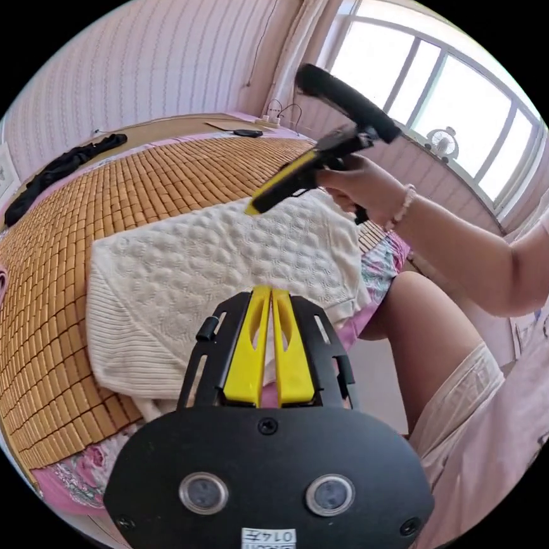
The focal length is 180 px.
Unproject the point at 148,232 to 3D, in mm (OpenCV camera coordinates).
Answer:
(-194, -67, 231)

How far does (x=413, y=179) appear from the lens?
3.783 feet

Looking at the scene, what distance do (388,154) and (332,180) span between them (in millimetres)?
1688

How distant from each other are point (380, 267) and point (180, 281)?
1.412ft

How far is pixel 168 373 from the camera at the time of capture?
0.539ft

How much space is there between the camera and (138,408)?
0.437 ft

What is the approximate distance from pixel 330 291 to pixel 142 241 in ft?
1.019

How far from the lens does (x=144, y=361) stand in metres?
0.155

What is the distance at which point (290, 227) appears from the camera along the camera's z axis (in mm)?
322

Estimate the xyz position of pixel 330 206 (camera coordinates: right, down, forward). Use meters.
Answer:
(0.124, -0.151, 0.373)

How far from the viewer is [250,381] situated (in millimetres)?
62

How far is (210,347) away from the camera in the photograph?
0.246ft

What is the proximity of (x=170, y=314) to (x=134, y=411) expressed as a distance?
137 mm

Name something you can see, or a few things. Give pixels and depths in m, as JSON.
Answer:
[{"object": "beige cardigan", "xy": [222, 260], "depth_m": 0.265}, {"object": "bamboo mat", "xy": [158, 172], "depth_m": 0.439}, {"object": "floral pink sheet", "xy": [381, 268], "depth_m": 0.399}]

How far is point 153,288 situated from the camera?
211 millimetres

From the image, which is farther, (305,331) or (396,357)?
(396,357)

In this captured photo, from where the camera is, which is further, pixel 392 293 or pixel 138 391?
pixel 392 293

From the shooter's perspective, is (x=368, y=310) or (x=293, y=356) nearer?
(x=293, y=356)
